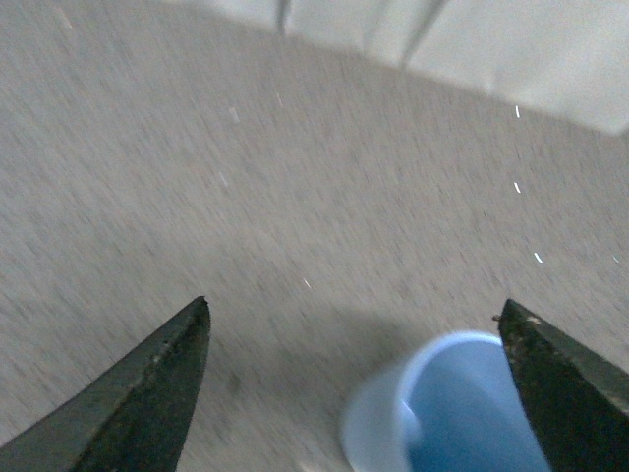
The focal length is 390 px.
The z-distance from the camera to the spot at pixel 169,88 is 309 millimetres.
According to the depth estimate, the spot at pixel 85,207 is 248 millimetres from the camera.
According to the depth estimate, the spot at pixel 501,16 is 320 millimetres from the camera.
